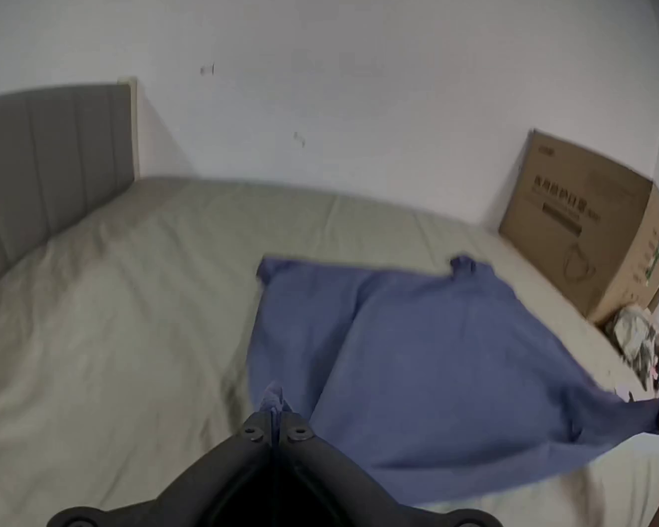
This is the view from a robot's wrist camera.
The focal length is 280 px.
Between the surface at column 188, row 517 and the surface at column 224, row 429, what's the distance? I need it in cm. It's about 21.0 cm.
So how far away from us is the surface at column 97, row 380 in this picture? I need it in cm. Roughly 20.6 cm from the viewpoint.
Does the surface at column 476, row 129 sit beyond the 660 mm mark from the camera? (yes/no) yes
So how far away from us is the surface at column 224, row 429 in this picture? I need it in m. 0.214 m or so.
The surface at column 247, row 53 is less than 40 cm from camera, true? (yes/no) no
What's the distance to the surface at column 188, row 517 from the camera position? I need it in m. Roughly 0.038 m.
